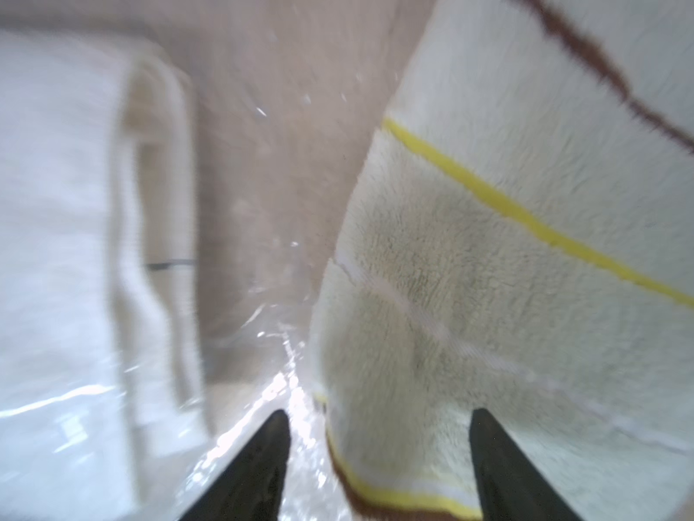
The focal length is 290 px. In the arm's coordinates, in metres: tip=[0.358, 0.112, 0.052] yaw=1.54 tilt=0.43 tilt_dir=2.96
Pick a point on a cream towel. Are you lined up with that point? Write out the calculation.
Cream towel: pixel (83, 371)
Going straight down, the gripper lands at: (374, 373)
Offset right in the picture ≈ -0.090 m
Offset up in the picture ≈ 0.019 m
Picture right, in the arm's axes = (cos(yaw), sin(yaw)) = (cos(1.54), sin(1.54)) = (0.031, 1.000)
Picture up, in the arm's axes = (-sin(yaw), cos(yaw)) = (-1.000, 0.031)
Move = offset right * picture right + offset up * picture up = -0.090 * (0.031, 1.000) + 0.019 * (-1.000, 0.031) = (-0.022, -0.089) m
Goal = tip + move = (0.358, 0.112) + (-0.022, -0.089) = (0.336, 0.023) m
Distance to move = sqrt((-0.022)^2 + (-0.089)^2) = 0.092 m
Lined up (within 0.02 m)? 0.092 >= 0.02, so no
